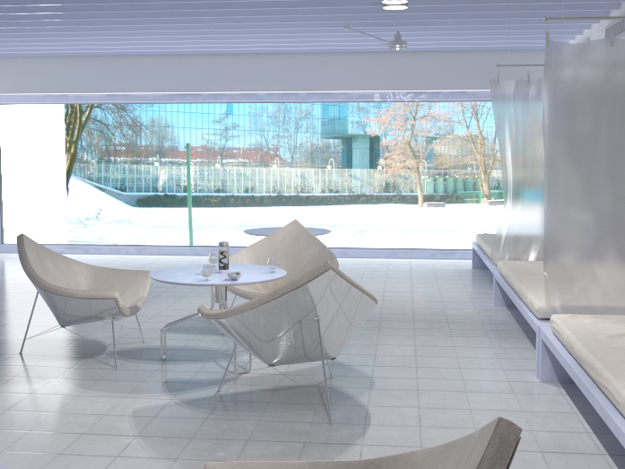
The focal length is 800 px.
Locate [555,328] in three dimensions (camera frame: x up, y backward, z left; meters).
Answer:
(-0.48, -4.06, -1.24)

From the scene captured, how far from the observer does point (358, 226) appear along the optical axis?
11278mm

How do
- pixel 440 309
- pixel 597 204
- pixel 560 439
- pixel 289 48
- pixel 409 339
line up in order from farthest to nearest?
1. pixel 289 48
2. pixel 440 309
3. pixel 409 339
4. pixel 597 204
5. pixel 560 439

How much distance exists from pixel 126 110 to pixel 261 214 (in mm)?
2466

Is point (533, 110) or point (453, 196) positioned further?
point (453, 196)

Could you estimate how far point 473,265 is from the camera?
8737 mm

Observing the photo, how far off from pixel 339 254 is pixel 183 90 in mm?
2737

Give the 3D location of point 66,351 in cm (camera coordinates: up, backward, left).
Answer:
(-74, -508, 156)

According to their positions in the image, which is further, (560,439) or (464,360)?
(464,360)

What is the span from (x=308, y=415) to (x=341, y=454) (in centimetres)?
51

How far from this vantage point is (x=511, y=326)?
19.0 ft

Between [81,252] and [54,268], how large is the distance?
16.9 feet

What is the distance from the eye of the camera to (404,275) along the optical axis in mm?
8253

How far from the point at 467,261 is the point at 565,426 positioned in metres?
5.79

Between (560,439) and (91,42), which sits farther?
(91,42)

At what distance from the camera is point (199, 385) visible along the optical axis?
432cm

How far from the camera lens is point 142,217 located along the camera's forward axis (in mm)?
11632

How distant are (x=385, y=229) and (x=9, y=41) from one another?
5433mm

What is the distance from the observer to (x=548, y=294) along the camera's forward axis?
4348 millimetres

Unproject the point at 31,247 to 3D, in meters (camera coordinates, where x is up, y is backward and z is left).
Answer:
(-0.08, -4.96, 1.74)

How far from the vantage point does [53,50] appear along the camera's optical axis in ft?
30.6

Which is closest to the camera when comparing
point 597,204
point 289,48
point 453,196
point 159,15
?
point 597,204

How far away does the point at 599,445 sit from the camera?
3420 mm
